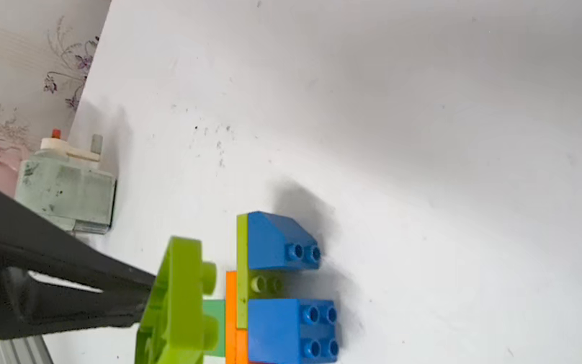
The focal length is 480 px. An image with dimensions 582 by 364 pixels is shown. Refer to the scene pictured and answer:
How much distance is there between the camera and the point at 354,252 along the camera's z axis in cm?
27.8

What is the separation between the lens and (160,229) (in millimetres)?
401

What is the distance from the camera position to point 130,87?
0.48 metres

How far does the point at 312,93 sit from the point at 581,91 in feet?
0.46

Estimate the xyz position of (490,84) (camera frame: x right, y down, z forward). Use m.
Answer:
(0.090, -0.043, 0.246)

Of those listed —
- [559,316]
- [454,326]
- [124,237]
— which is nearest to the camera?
[559,316]

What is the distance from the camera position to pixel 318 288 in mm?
289

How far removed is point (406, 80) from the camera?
10.78 inches

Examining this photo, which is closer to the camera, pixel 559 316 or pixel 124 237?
pixel 559 316

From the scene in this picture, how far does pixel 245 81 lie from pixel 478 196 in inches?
7.21

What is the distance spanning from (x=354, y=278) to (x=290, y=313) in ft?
0.13

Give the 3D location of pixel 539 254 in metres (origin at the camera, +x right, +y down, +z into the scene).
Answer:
(0.099, 0.027, 0.223)

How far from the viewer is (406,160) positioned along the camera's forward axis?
0.876 feet

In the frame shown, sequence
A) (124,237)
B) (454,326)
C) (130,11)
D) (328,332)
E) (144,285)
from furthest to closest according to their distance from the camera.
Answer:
(130,11)
(124,237)
(328,332)
(454,326)
(144,285)

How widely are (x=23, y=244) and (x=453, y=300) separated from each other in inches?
7.41

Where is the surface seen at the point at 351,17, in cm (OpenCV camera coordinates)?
(3.4, -9.4, 30.3)

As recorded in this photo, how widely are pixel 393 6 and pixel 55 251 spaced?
22.2 centimetres

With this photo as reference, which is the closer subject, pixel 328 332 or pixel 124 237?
pixel 328 332

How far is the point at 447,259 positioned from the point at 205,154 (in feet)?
0.65

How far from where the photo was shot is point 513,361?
0.22 metres

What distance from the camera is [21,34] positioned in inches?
22.83

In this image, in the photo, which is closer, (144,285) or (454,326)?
(144,285)

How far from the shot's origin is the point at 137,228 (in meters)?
0.42
